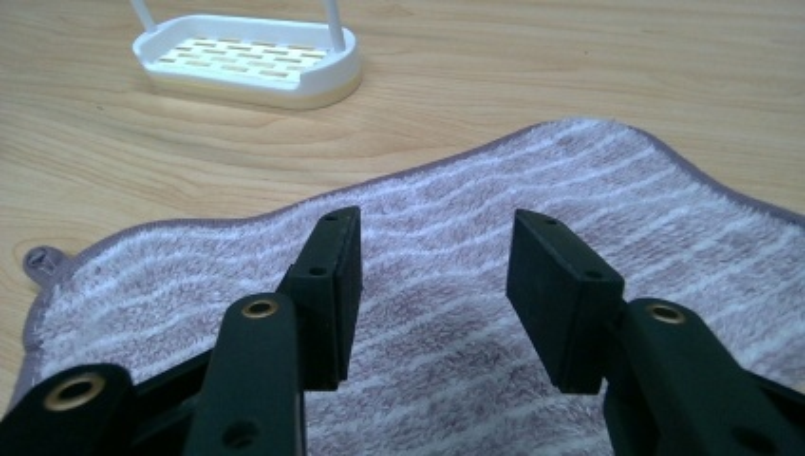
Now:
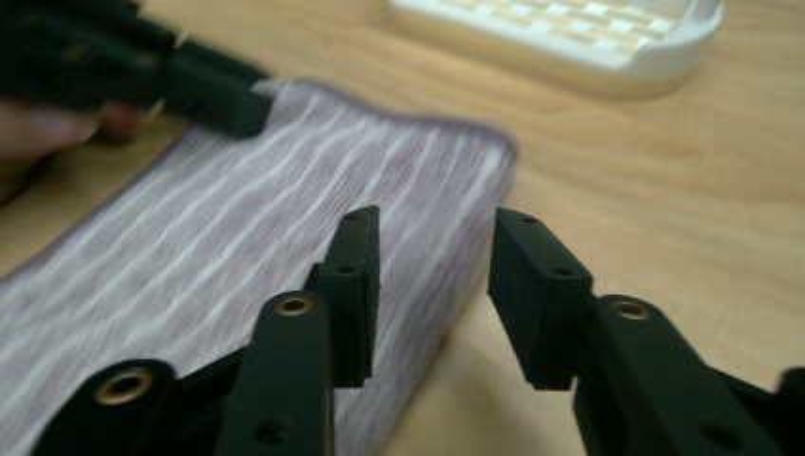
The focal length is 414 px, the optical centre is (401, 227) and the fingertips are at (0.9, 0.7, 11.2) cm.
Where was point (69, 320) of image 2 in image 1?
out of view
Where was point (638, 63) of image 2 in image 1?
[303, 83]
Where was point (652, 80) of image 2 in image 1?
[321, 93]
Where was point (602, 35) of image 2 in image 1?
[293, 69]
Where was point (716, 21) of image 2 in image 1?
[349, 50]
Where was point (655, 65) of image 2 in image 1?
[316, 83]
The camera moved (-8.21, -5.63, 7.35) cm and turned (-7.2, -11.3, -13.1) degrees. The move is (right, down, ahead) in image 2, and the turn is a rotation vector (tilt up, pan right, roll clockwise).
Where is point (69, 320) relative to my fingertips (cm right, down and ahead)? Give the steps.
Same point in image 1: out of view, so can't triangulate
Estimated depth: about 14.3 cm
Right of the camera = (x - centre x) * depth / focal length = (69 - 401) * 14.3 / 414 = -11.5 cm
Down from the camera = (y - centre y) * depth / focal length = (320 - 227) * 14.3 / 414 = 3.2 cm
From the fingertips = (right, down, depth) - fingertips = (-11.5, 3.2, 14.3) - (0.9, 0.7, 11.2) = (-12.4, 2.5, 3.1) cm
Would the fingertips close on that exact spot? no
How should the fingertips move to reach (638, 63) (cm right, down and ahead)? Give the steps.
Same point in image 1: (303, 83)
Lens distortion: small
Without the rotation = (303, 83) rotated by (7.2, 11.3, 13.1) degrees = (425, 15)
Shift in x = 425 - 638 = -213 px
Pixels from centre = 425 - 401 = 24 px
Depth = (focal length * move right - pixels from centre * move ahead) / shift = (414 * (-8.21) - 24 * 7.35) / (-213) = (-3398.94 - 176.4) / (-213) = -3575.34 / (-213) = 16.8 cm
Right of the camera = (x - centre x) * depth / focal length = (638 - 401) * 16.8 / 414 = 9.6 cm
Down from the camera = (y - centre y) * depth / focal length = (63 - 227) * 16.8 / 414 = -6.7 cm
From the fingertips = (right, down, depth) - fingertips = (9.6, -6.7, 16.8) - (0.9, 0.7, 11.2) = (8.7, -7.4, 5.6) cm
Would the fingertips close on that exact spot? no
